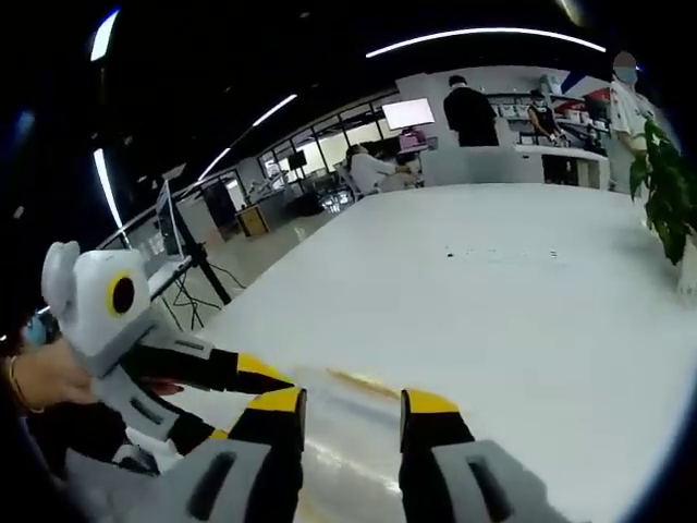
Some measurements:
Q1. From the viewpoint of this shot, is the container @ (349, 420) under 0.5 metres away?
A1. yes

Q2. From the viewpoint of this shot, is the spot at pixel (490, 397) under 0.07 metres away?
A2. no

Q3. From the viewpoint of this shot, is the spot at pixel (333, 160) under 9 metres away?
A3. yes

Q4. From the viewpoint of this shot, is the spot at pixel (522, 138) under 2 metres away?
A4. no

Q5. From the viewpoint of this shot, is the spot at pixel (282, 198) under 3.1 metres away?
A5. no

